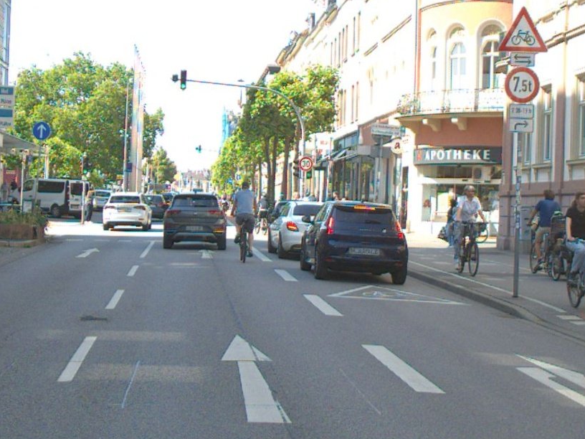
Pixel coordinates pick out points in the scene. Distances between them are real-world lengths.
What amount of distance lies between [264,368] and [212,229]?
2112cm

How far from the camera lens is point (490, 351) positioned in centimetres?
1277

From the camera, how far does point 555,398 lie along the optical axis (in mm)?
9808

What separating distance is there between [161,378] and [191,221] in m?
21.7

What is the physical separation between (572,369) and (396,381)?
7.96ft

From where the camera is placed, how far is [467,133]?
1962 inches

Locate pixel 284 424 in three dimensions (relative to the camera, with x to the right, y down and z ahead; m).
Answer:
(-0.05, 1.32, 7.91)

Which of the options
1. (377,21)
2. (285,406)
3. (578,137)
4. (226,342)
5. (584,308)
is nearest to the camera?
(285,406)

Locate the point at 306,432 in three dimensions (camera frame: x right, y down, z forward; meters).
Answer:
(0.09, 1.32, 7.56)

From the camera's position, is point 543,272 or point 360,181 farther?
point 360,181

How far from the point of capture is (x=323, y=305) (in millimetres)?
16877

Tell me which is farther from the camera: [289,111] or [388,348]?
[289,111]

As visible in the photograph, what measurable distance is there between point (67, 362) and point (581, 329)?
7.75 metres

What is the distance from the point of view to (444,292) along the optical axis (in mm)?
20992

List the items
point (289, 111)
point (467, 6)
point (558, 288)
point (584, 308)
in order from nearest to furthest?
point (584, 308)
point (558, 288)
point (467, 6)
point (289, 111)

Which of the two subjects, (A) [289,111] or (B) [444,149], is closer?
(B) [444,149]

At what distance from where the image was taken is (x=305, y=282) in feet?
69.4

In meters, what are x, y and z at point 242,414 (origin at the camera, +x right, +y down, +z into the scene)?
(-0.36, 1.32, 8.24)

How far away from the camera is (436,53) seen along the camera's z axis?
5130 centimetres

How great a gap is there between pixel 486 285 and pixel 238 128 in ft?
194

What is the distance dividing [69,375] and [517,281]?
14.3m

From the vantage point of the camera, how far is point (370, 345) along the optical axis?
12.6 m

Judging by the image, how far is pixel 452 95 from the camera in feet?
167
